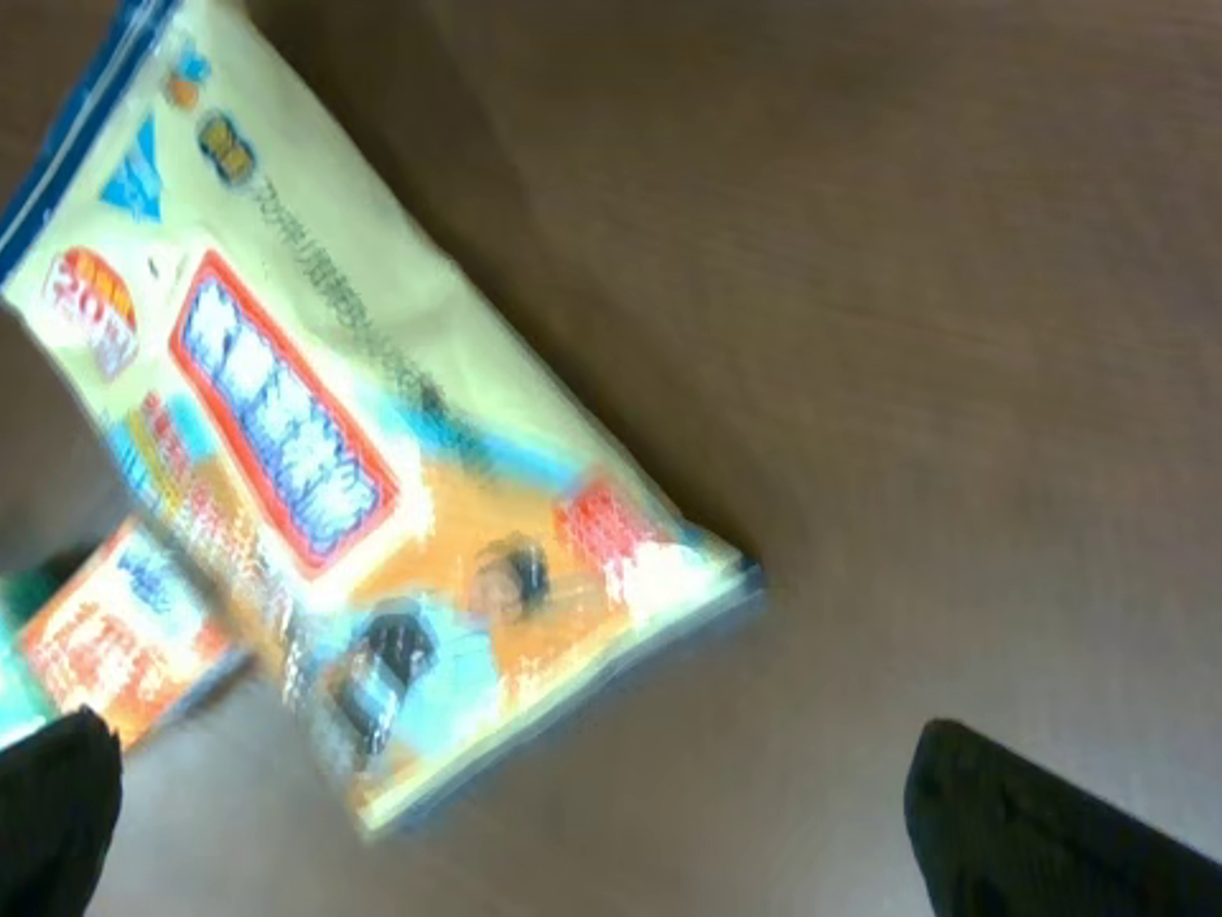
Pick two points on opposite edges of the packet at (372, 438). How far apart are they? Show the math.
Actual size ≈ 21.5 cm
Edges: (98, 57), (561, 700)
Size in the image = sqrt((561 - 98)^2 + (700 - 57)^2) = 792 px
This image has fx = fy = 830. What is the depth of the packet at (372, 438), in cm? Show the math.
Distance from the camera = focal length * actual size / size in the image = 830 * 21.5 / 792 = 22.5 cm
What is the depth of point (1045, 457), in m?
0.183
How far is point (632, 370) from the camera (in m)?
0.216
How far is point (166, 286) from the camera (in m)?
0.228
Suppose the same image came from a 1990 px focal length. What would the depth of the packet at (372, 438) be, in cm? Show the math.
Distance from the camera = focal length * actual size / size in the image = 1990 * 21.5 / 792 = 54.0 cm
